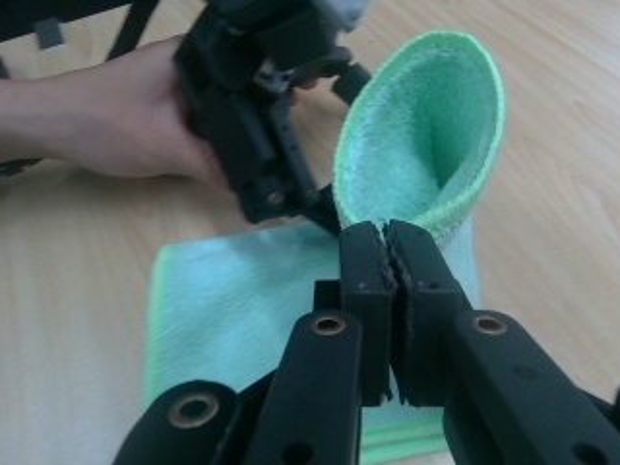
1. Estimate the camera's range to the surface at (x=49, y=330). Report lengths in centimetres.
It's 22.7 cm away.
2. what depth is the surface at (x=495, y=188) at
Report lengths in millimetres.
The surface at (x=495, y=188) sits about 245 mm away.
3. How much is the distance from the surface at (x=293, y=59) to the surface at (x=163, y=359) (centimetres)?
About 15.2 cm, straight-line.
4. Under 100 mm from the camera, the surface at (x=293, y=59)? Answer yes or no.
no
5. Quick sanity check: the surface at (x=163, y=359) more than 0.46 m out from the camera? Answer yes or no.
no
